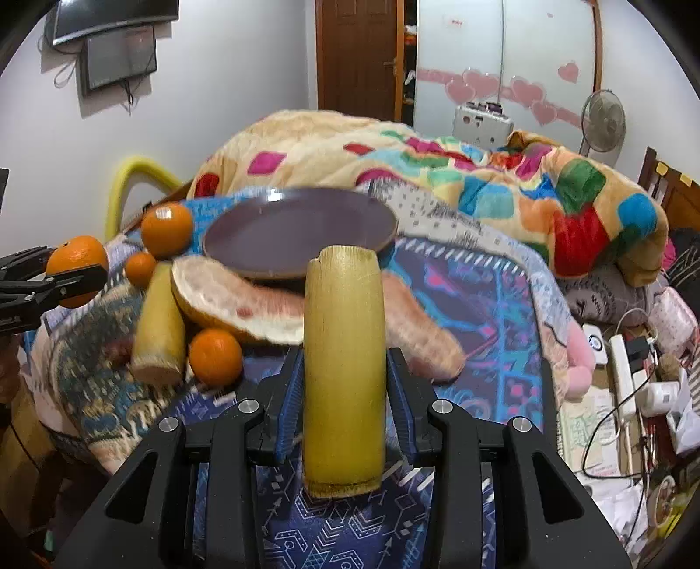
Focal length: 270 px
Question: When you look at this photo, can you tell me which of the two, the spot at 520,252 or the peeled pomelo segment at 426,338, is positioned farther away from the camera that took it?
Options: the spot at 520,252 | the peeled pomelo segment at 426,338
Answer: the spot at 520,252

Question: When you look at this photo, can you tell me which of the two, the spot at 158,131 or the cut pomelo wedge at 236,307, is positioned farther away from the camera that took it?
Options: the spot at 158,131 | the cut pomelo wedge at 236,307
Answer: the spot at 158,131

Question: When you look at this photo, can you tell me which of the two, the spot at 327,518 or the spot at 230,90, is positioned farther away from the camera that took it?
Options: the spot at 230,90 | the spot at 327,518
Answer: the spot at 230,90

Question: When you look at this photo, can you tell me which of the two, the small orange at 140,267 or the spot at 138,379, is positioned farther away from the camera that took it?
Options: the small orange at 140,267 | the spot at 138,379
Answer: the small orange at 140,267

Question: When you look at this photo, can you tell me which of the two, the spot at 291,498 or the spot at 538,105, is positioned farther away from the camera that took it?
Options: the spot at 538,105 | the spot at 291,498
Answer: the spot at 538,105

Question: How distant is the cut pomelo wedge at 236,307 from the spot at 158,131?
Options: 5541 mm | 2267 mm | 1450 mm | 3544 mm
Answer: 1450 mm

Question: Calculate the distance from the spot at 327,518 to the small orange at 140,267.
Options: 253 mm | 535 mm
Answer: 253 mm

